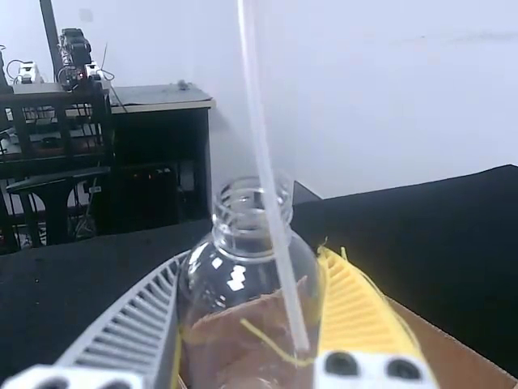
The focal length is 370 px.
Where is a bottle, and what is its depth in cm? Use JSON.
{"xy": [232, 318], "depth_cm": 9.9}
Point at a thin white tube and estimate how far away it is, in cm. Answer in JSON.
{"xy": [285, 279], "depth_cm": 9.8}
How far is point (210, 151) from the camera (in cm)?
187.9
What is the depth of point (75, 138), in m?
1.094
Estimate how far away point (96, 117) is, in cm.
106.8
